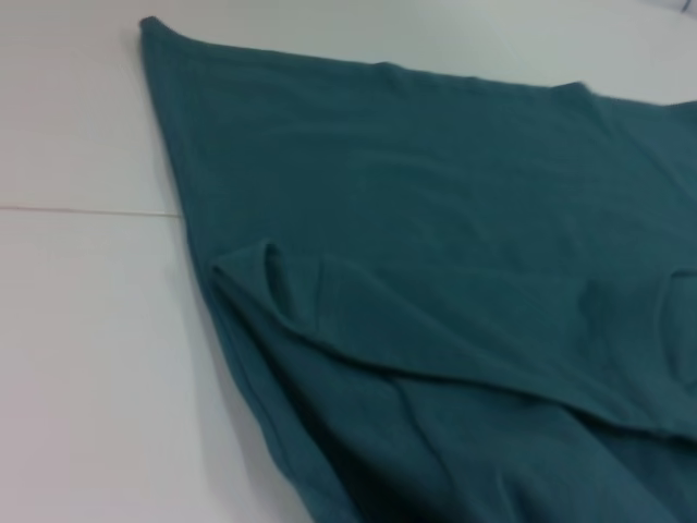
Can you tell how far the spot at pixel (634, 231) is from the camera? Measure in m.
Approx. 0.434 m.
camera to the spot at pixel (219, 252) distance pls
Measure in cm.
Approx. 29.6 cm.
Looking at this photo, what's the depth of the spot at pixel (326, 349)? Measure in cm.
Approx. 26.9 cm.
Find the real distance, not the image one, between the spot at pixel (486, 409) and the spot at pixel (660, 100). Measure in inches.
Approx. 20.9 in.
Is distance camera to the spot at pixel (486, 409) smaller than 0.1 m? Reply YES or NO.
NO.
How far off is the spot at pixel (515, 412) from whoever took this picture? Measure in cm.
Approx. 27.5 cm.
